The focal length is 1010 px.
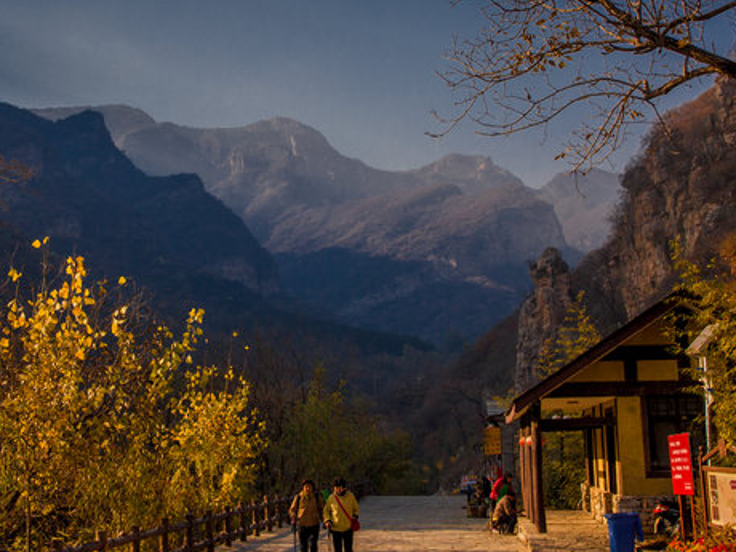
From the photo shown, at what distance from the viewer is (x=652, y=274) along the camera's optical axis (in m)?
69.3

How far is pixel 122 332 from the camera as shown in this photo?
17.3 m

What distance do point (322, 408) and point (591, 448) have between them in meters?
15.4

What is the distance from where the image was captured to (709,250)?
192 feet

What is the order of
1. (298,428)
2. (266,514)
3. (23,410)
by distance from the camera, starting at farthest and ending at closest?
1. (298,428)
2. (266,514)
3. (23,410)

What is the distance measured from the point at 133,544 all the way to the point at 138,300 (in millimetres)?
5483

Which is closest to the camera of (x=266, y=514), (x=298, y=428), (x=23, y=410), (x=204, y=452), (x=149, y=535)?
(x=23, y=410)

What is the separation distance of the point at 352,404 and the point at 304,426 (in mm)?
17802

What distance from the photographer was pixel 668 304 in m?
19.4

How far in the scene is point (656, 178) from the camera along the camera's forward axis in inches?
2744

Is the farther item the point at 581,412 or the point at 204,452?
the point at 581,412

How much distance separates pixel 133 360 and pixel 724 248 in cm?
3983

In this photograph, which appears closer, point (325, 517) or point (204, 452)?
point (325, 517)

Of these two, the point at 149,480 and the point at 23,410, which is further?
the point at 149,480

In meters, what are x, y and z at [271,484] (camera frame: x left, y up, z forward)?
(4.00, -8.40, 41.74)

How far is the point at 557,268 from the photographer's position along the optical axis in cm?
6959

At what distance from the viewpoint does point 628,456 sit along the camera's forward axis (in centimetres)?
2560

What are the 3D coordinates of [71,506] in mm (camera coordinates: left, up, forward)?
(4649, -3580, 15811)

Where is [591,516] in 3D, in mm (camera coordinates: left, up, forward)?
(-6222, -6698, 29660)

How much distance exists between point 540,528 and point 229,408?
24.2 feet

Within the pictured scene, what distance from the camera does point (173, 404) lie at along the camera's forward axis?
20376mm

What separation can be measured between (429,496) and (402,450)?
5.30m

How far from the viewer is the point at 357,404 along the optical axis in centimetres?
5991
